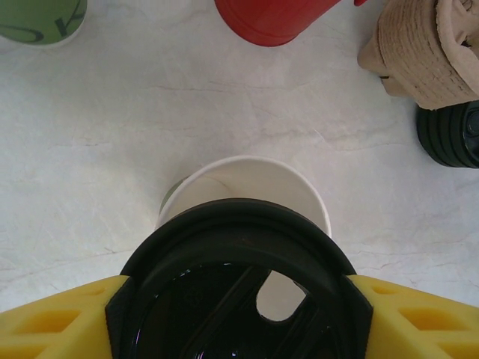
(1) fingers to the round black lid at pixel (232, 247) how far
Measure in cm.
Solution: Around 2.2 centimeters to the round black lid at pixel (232, 247).
